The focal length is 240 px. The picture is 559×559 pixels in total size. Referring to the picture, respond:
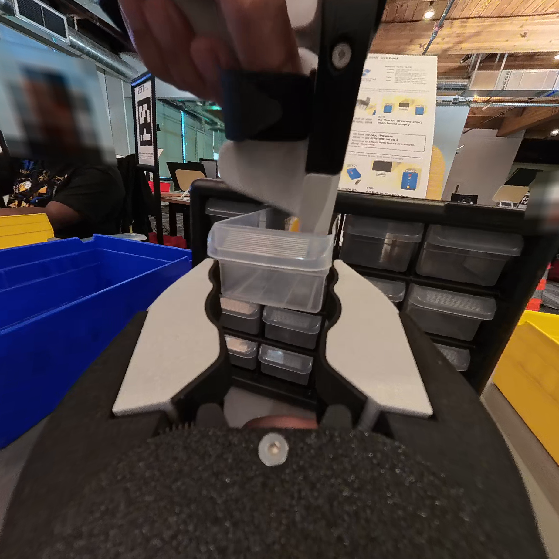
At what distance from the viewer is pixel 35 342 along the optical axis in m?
0.19

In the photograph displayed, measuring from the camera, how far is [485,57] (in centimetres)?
409.6

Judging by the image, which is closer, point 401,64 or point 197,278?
point 197,278

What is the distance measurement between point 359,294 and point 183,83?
0.428 ft

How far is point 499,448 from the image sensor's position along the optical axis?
0.177 ft

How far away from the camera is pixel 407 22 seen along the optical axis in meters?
3.73

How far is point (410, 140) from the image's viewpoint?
42.5 cm

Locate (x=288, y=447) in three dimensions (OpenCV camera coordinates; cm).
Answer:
(0.2, 3.4, 5.0)

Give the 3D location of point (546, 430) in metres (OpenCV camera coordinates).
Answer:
(0.260, 0.147, 0.242)

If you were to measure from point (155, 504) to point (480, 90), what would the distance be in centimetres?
602.4

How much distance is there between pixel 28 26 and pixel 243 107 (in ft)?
19.51

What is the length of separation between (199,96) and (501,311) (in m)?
0.23

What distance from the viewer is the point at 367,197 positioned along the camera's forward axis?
0.18 meters

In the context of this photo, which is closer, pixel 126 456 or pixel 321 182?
pixel 126 456

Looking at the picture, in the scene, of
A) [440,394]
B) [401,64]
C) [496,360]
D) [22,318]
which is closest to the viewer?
[440,394]

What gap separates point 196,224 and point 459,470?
0.22 metres

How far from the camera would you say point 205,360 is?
0.07m

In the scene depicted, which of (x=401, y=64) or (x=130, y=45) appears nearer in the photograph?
(x=401, y=64)

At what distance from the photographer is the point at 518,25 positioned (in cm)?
353.3

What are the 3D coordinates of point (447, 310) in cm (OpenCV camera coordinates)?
(12.4, 2.3, 18.2)

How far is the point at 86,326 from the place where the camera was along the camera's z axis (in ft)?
0.76

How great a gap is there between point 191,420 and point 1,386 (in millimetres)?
214

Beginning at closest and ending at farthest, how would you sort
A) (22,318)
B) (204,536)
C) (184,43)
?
(204,536) → (184,43) → (22,318)
